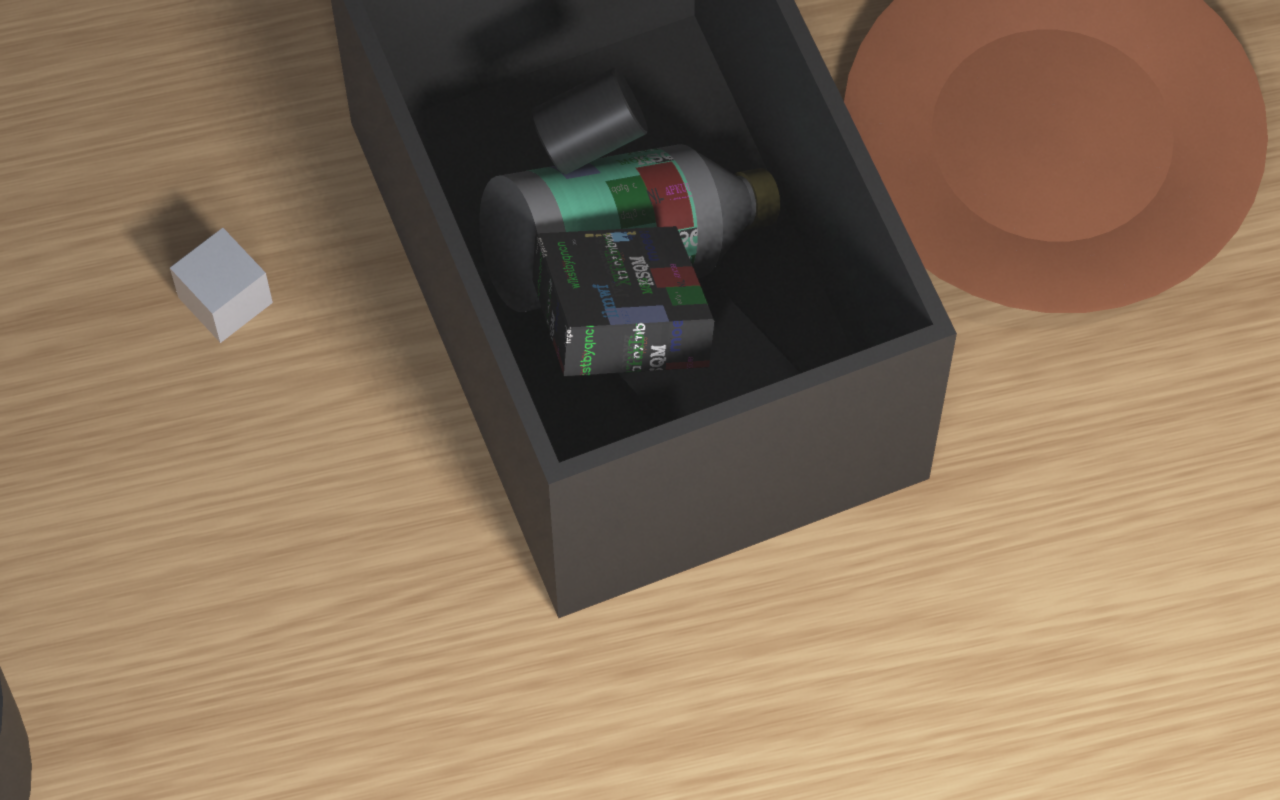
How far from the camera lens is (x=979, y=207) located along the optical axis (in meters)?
1.768

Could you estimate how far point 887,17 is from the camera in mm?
1801

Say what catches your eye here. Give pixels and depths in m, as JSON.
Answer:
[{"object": "cube", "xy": [221, 285], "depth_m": 1.717}, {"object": "plate", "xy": [1061, 143], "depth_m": 1.783}]

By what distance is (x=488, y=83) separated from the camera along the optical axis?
179.6cm

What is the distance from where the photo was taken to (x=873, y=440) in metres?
1.633

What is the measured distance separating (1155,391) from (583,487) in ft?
1.131

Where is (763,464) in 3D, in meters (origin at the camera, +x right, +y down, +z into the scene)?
(0.058, 0.030, 1.604)

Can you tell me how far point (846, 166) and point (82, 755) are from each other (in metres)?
0.466

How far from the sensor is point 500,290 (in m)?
1.699

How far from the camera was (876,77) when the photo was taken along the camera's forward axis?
1789 millimetres

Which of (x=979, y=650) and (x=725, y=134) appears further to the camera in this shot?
(x=725, y=134)

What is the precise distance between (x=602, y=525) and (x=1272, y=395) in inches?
14.54

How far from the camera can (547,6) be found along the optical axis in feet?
5.742

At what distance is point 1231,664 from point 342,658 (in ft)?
1.430

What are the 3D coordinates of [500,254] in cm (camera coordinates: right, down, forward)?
(-6.9, -7.2, 169.1)

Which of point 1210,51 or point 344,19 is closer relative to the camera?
point 344,19

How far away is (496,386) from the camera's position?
5.198 ft
